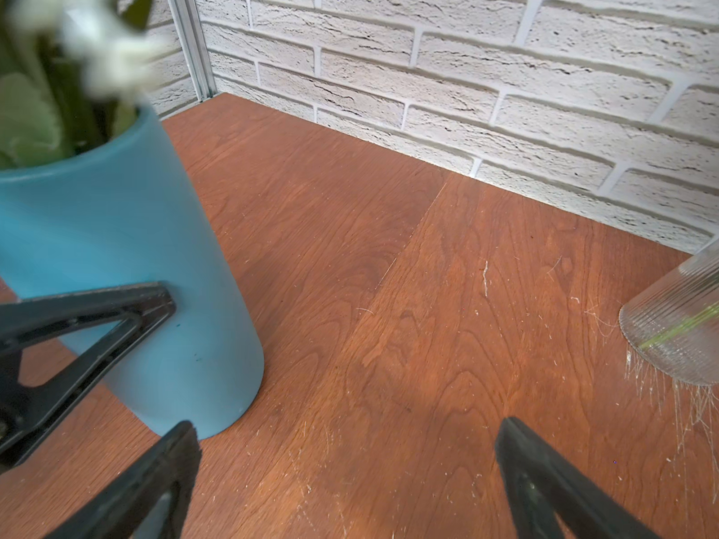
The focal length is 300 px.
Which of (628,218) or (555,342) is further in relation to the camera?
(628,218)

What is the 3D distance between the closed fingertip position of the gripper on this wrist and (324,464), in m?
0.161

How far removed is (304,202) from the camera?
41.4 centimetres

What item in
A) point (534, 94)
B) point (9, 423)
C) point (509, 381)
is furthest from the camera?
point (534, 94)

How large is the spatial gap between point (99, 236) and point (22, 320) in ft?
0.119

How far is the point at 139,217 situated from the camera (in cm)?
12.1

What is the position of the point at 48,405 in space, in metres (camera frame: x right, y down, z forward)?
(-0.120, 0.049, 0.113)

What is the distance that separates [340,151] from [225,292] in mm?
375

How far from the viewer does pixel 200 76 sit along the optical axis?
1.951 feet

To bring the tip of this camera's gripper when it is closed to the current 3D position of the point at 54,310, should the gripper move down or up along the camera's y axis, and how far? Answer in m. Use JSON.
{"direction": "up", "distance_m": 0.035}

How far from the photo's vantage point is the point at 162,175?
0.414 ft

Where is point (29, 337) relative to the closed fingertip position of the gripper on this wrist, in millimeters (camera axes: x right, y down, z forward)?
(-120, -26, 12)

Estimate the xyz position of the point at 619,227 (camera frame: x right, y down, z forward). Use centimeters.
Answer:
(36.5, -5.6, 43.7)

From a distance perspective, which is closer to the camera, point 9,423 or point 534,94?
point 9,423

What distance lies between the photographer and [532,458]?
0.080 metres

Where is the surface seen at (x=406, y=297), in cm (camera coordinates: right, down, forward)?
(5.0, 2.8, 33.0)

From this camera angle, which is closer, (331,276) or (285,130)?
(331,276)

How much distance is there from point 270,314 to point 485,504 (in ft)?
0.749

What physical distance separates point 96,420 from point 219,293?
6.76 inches

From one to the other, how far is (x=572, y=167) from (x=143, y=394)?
521 mm

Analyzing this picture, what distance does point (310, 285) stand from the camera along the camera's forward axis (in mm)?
329

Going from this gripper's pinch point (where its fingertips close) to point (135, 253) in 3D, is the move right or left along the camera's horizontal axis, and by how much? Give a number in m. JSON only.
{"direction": "left", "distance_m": 0.092}

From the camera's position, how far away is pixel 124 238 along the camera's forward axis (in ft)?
0.391

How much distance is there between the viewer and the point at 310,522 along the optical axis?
208mm

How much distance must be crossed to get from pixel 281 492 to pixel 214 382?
0.299 feet

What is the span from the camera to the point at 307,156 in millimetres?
482

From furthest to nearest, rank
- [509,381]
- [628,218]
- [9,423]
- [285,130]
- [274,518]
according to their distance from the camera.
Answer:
1. [285,130]
2. [628,218]
3. [509,381]
4. [274,518]
5. [9,423]
